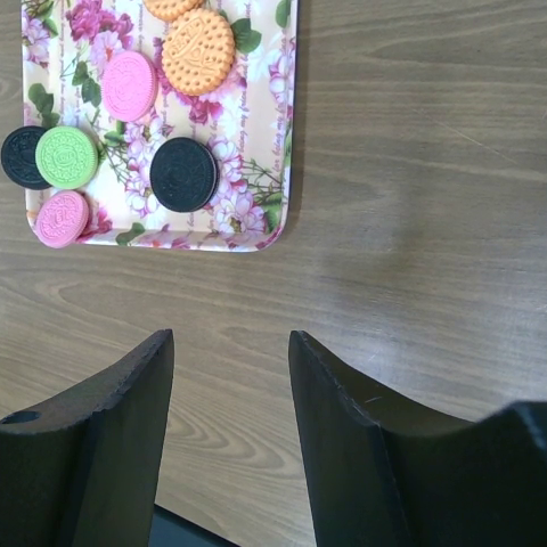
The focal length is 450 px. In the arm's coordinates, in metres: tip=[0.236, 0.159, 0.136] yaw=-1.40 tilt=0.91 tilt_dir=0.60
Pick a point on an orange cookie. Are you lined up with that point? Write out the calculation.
Orange cookie: at (199, 40)
Spot straight below the gripper: (333, 289)
Offset right in the image ≈ -0.075 m
Offset up in the image ≈ 0.148 m
Image right, in the arm's axes = (cos(yaw), sin(yaw)) = (cos(-1.40), sin(-1.40)) = (0.170, -0.985)
Image up, in the arm's axes = (-sin(yaw), cos(yaw)) = (0.985, 0.170)
Move = offset right × image right + offset up × image up = -0.075 × (0.170, -0.985) + 0.148 × (0.985, 0.170) = (0.133, 0.099) m
New position = tip + move = (0.236, 0.159) + (0.133, 0.099) = (0.369, 0.258) m
Distance to move = √(0.133² + 0.099²) = 0.166 m
Lined up (within 0.02 m)? 0.166 ≥ 0.02, so no
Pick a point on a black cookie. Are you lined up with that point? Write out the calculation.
Black cookie: at (185, 173)
Spot straight below the gripper: (333, 289)
Offset right in the image ≈ -0.088 m
Offset up in the image ≈ 0.070 m
Image right, in the arm's axes = (cos(yaw), sin(yaw)) = (cos(-1.40), sin(-1.40)) = (0.170, -0.985)
Image up, in the arm's axes = (-sin(yaw), cos(yaw)) = (0.985, 0.170)
Move = offset right × image right + offset up × image up = -0.088 × (0.170, -0.985) + 0.070 × (0.985, 0.170) = (0.054, 0.099) m
New position = tip + move = (0.236, 0.159) + (0.054, 0.099) = (0.290, 0.258) m
Distance to move = √(0.054² + 0.099²) = 0.113 m
Lined up (within 0.02 m)? 0.113 ≥ 0.02, so no
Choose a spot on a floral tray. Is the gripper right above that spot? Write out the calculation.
Floral tray: at (71, 37)
Spot straight below the gripper: (333, 289)
Offset right in the image ≈ -0.192 m
Offset up in the image ≈ 0.178 m
Image right, in the arm's axes = (cos(yaw), sin(yaw)) = (cos(-1.40), sin(-1.40)) = (0.170, -0.985)
Image up, in the arm's axes = (-sin(yaw), cos(yaw)) = (0.985, 0.170)
Move = offset right × image right + offset up × image up = -0.192 × (0.170, -0.985) + 0.178 × (0.985, 0.170) = (0.143, 0.219) m
New position = tip + move = (0.236, 0.159) + (0.143, 0.219) = (0.379, 0.378) m
Distance to move = √(0.143² + 0.219²) = 0.262 m
Lined up (within 0.02 m)? 0.262 ≥ 0.02, so no
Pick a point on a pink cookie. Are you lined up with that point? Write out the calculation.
Pink cookie: at (129, 79)
Spot straight below the gripper: (333, 289)
Offset right in the image ≈ -0.134 m
Offset up in the image ≈ 0.137 m
Image right, in the arm's axes = (cos(yaw), sin(yaw)) = (cos(-1.40), sin(-1.40)) = (0.170, -0.985)
Image up, in the arm's axes = (-sin(yaw), cos(yaw)) = (0.985, 0.170)
Move = offset right × image right + offset up × image up = -0.134 × (0.170, -0.985) + 0.137 × (0.985, 0.170) = (0.112, 0.155) m
New position = tip + move = (0.236, 0.159) + (0.112, 0.155) = (0.348, 0.314) m
Distance to move = √(0.112² + 0.155²) = 0.191 m
Lined up (within 0.02 m)? 0.191 ≥ 0.02, so no
